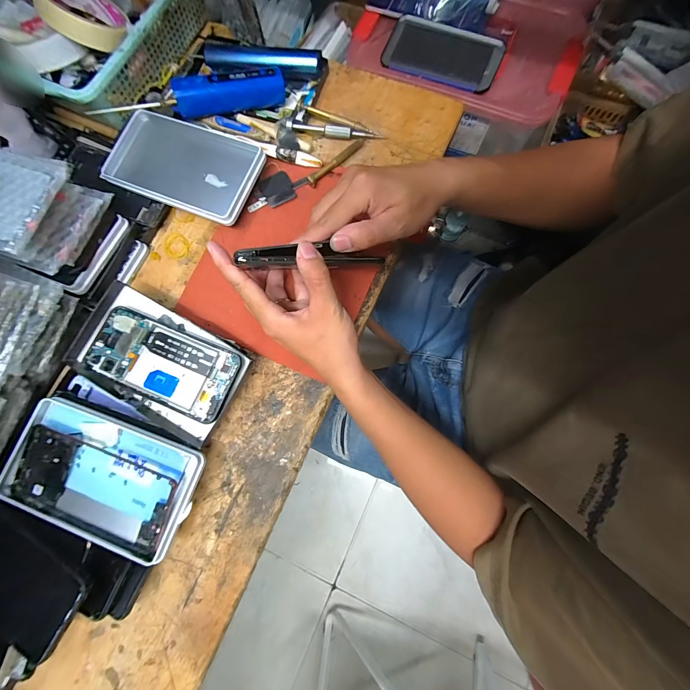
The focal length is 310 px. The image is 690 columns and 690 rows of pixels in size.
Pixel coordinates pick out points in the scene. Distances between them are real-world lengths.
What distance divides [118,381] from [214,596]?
0.774ft

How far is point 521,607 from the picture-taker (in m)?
0.25

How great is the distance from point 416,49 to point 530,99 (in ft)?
0.58

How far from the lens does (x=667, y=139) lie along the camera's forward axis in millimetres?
265

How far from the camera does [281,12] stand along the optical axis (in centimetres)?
54.3

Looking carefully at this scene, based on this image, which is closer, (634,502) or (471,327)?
(634,502)

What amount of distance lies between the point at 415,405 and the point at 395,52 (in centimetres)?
52.0

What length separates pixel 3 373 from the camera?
0.911 ft

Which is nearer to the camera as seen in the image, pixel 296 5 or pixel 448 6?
pixel 448 6

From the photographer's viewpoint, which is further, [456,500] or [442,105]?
[442,105]

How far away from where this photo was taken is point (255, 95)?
0.38 meters

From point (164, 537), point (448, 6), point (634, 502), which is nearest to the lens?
point (634, 502)

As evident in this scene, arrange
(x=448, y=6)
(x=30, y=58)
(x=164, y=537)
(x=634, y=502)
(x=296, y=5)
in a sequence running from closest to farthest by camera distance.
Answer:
(x=634, y=502)
(x=164, y=537)
(x=30, y=58)
(x=448, y=6)
(x=296, y=5)

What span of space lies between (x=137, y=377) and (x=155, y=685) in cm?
29.3

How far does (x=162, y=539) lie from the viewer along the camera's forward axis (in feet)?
0.92

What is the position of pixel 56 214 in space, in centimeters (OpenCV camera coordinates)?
(-28.0, -12.7, 29.9)

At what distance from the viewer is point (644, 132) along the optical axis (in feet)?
0.94

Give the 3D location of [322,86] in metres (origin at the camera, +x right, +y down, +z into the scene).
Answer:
(-0.030, -0.344, 0.411)

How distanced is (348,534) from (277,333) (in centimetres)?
88.5

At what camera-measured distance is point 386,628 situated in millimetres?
868

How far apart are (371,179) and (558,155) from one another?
20.5cm

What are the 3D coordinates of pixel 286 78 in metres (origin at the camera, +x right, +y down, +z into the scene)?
(-0.077, -0.351, 0.404)

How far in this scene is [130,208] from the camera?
37.8 cm
